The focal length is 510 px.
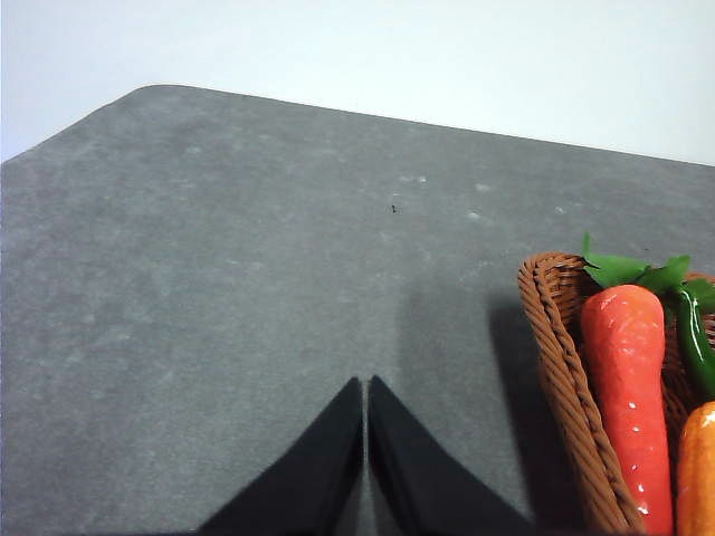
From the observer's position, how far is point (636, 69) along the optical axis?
671 millimetres

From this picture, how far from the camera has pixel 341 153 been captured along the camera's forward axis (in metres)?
0.59

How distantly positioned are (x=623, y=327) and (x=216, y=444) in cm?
21.2

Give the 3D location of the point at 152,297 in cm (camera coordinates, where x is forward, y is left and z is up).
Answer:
(32.9, 14.2, -2.0)

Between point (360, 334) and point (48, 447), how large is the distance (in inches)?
6.86

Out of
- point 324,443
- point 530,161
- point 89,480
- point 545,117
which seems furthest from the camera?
point 545,117

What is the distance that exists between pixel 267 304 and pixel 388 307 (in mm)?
83

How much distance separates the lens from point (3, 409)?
244 mm

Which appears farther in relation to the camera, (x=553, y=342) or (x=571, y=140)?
(x=571, y=140)

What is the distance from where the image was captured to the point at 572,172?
0.64m

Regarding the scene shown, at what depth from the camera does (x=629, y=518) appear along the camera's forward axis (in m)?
0.17

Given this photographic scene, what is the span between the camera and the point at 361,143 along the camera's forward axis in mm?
631

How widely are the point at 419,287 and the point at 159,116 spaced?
41.9cm

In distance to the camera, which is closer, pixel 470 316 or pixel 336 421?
pixel 336 421

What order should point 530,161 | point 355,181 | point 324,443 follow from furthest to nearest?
point 530,161 → point 355,181 → point 324,443

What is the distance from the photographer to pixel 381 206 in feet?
1.60

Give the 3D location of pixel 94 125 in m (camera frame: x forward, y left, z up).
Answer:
(0.557, 0.303, 0.155)

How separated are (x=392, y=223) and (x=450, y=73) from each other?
12.83 inches

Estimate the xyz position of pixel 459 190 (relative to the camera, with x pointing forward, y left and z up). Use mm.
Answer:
(547, -95, 83)

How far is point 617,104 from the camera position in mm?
697

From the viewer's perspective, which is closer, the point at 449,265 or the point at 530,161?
the point at 449,265

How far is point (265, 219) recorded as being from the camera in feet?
1.43

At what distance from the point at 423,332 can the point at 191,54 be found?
54.8cm
